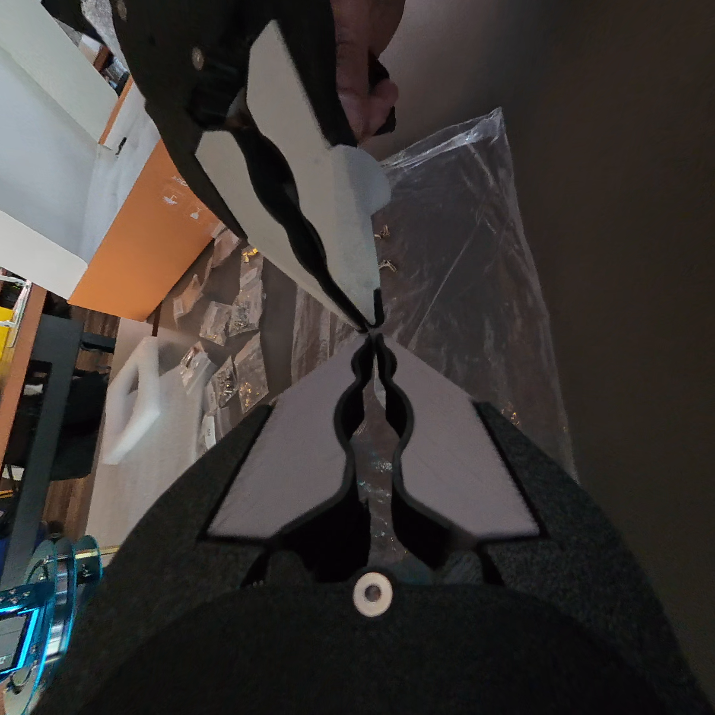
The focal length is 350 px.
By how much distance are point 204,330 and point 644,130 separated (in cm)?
37.5

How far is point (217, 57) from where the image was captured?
129 millimetres

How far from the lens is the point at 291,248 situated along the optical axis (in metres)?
0.14

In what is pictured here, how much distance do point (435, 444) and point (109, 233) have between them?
443mm

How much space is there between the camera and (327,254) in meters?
0.13

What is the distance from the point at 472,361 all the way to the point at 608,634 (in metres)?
0.13

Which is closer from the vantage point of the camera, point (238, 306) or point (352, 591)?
point (352, 591)

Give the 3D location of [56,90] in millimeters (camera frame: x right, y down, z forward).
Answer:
(-431, -385, 545)

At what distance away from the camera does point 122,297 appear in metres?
0.47

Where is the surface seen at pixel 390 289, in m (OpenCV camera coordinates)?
(0.022, -0.042, 0.217)

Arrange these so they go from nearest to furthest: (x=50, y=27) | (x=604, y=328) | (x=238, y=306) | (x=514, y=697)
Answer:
(x=514, y=697), (x=604, y=328), (x=238, y=306), (x=50, y=27)

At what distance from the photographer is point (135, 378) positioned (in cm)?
48.3

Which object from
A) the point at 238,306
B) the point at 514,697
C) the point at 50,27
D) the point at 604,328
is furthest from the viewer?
the point at 50,27

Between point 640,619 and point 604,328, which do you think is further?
point 604,328

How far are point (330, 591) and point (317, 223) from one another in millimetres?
117

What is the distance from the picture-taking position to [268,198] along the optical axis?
0.14 meters

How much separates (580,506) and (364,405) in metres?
0.15

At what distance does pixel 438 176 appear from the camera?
0.21 metres

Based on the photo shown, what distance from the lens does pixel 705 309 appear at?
11.5 centimetres

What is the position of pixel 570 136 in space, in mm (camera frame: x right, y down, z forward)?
(102, -105, 163)

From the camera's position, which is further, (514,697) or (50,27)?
(50,27)

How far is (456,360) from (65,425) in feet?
6.31

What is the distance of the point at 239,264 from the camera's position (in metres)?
0.36
